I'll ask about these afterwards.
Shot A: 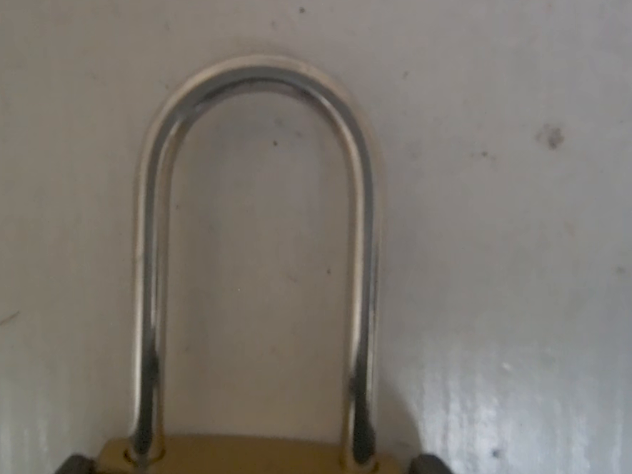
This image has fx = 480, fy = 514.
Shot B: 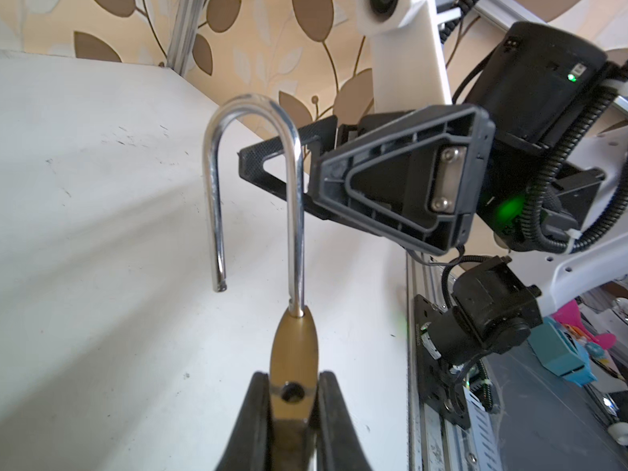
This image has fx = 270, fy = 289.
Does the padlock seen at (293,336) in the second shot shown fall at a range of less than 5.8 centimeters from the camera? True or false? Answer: False.
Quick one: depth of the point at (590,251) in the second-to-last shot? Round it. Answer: In camera coordinates, the point at (590,251) in the second-to-last shot has a depth of 10 centimeters.
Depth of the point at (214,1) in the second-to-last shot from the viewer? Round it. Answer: The z-distance from the camera to the point at (214,1) in the second-to-last shot is 9 centimeters.
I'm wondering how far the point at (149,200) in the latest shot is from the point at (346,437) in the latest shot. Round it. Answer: Measured point to point, the point at (346,437) in the latest shot and the point at (149,200) in the latest shot are 33 centimeters apart.
